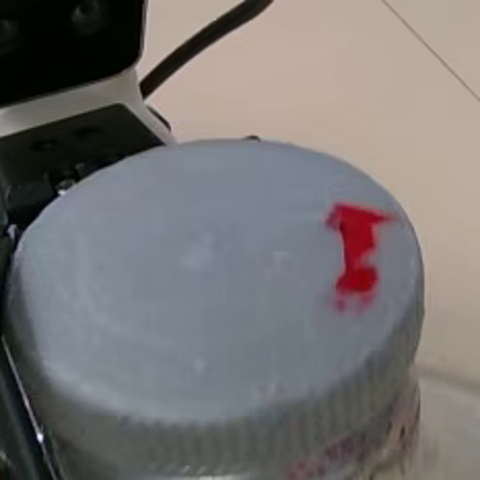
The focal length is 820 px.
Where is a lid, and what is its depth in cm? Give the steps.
Position in the image: (215, 291)
Opposite edges: (7, 305), (421, 305)
Size in pixels = 421 - 7 = 414 px
Actual size: about 4.8 cm
Depth = focal length * actual size / size in pixels = 820 * 4.8 / 414 = 9.5 cm
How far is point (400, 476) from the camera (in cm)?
10.1
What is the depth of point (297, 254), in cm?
9.5
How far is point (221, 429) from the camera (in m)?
0.080
